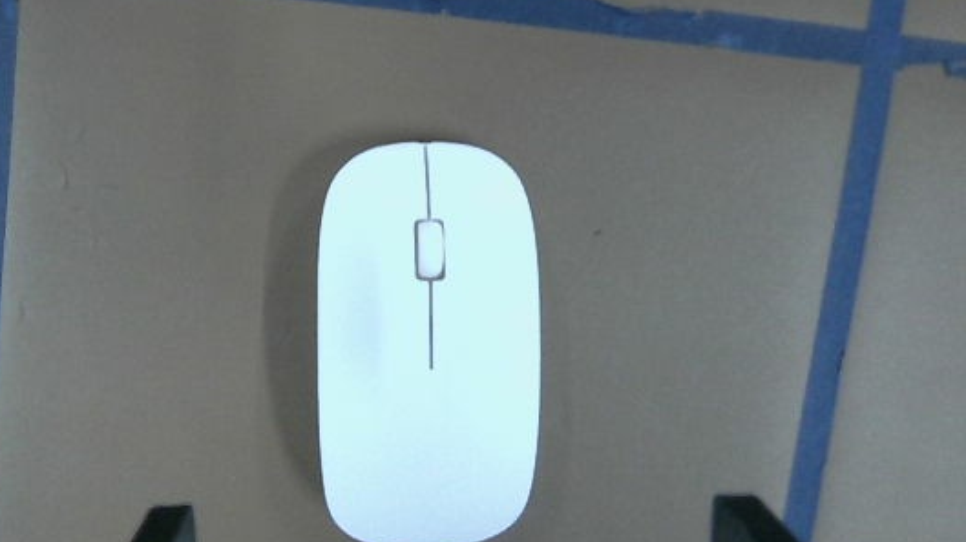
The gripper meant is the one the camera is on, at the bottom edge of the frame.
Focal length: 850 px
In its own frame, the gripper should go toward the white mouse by 0.001 m left and 0.034 m up.
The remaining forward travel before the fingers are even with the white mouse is 0.065 m.
